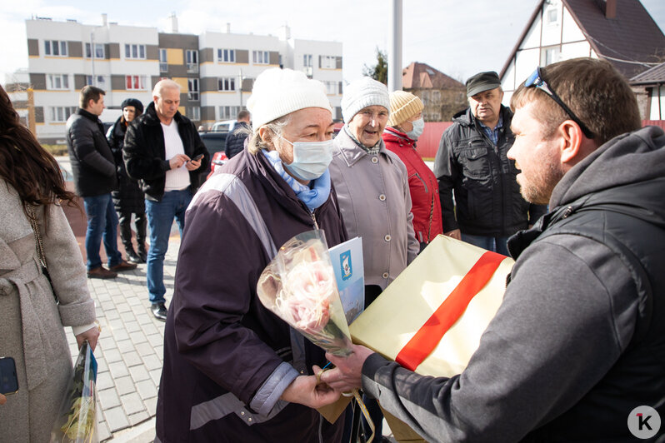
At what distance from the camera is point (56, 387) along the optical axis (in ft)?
6.42

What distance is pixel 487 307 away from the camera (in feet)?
5.25

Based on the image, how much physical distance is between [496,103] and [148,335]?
382 cm

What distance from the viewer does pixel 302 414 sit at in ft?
6.09

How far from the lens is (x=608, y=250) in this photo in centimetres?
107

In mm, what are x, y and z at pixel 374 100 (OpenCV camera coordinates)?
(275, -791, 3104)

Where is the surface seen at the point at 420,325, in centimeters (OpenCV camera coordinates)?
(29, 35, 159)

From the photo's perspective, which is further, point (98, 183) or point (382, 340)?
point (98, 183)

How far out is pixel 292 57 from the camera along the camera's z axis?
63938mm

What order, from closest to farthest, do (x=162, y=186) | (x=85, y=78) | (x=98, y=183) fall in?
(x=162, y=186)
(x=98, y=183)
(x=85, y=78)

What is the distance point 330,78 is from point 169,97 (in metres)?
64.4

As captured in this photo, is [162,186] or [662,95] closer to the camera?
[162,186]

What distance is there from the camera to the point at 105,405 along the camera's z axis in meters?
3.37

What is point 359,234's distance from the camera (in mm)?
2838

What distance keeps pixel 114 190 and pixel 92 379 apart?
4.57m

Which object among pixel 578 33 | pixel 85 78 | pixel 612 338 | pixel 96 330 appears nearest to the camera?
pixel 612 338

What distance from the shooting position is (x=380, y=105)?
3.12 m

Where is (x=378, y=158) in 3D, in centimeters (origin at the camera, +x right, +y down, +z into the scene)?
(30, -40, 304)

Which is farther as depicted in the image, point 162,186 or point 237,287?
point 162,186

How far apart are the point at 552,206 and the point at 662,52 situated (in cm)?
3979

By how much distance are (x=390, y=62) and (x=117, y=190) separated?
3.82 meters

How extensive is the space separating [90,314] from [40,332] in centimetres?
29

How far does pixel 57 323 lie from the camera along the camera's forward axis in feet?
6.66
